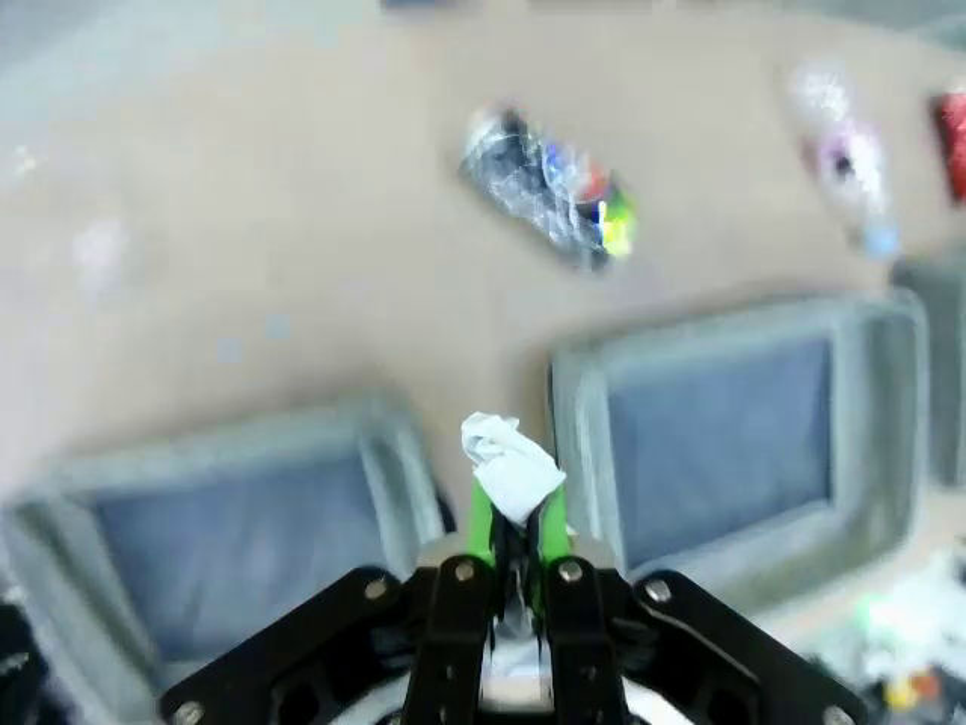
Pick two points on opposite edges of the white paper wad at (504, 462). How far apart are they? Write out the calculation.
True size ≈ 1.7 cm
Endpoints: (480, 485), (529, 440)
Size in the image = √((529 − 480)² + (485 − 440)²) = 67 px
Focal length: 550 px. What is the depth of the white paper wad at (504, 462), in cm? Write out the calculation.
Depth = focal length × true size ÷ size in the image = 550 × 1.7 ÷ 67 = 14.0 cm
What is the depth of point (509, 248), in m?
0.34
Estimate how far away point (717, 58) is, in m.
0.35
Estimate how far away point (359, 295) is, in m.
0.34
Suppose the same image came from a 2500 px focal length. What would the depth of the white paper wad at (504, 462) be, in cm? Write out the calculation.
Depth = focal length × true size ÷ size in the image = 2500 × 1.7 ÷ 67 = 63.4 cm
